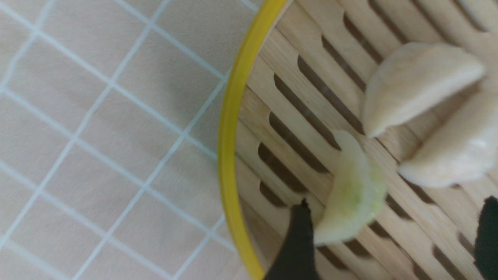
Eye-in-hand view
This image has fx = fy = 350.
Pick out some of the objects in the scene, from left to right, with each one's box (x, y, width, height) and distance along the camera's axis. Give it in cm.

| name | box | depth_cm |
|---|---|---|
| bamboo steamer tray | [218, 0, 280, 280] | 16.8 |
| white dumpling | [314, 130, 73, 116] | 16.2 |
| white dumpling | [362, 42, 123, 96] | 15.5 |
| white dumpling | [399, 91, 99, 96] | 15.9 |

